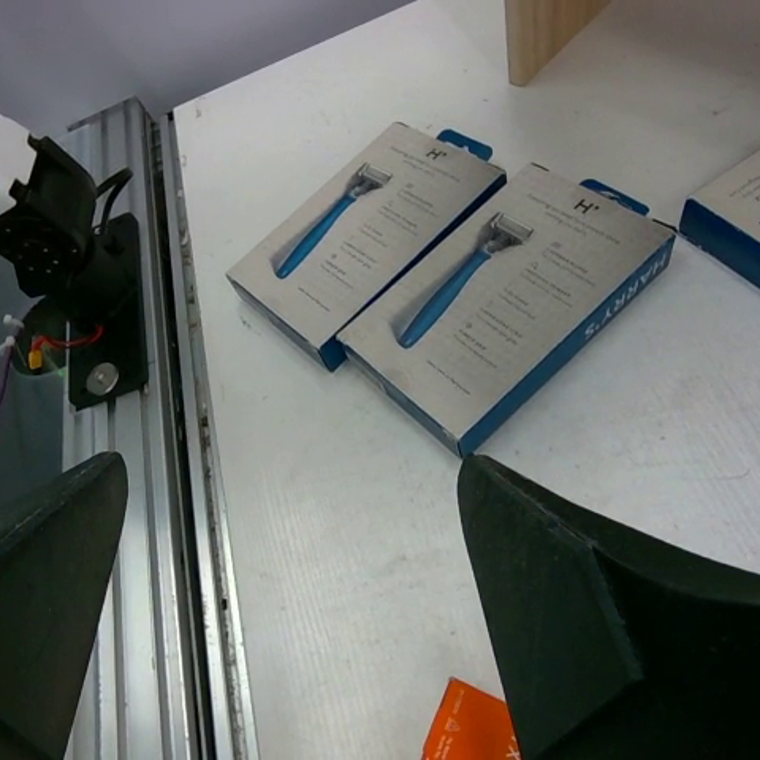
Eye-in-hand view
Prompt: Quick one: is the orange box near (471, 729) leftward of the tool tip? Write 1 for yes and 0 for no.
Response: 0

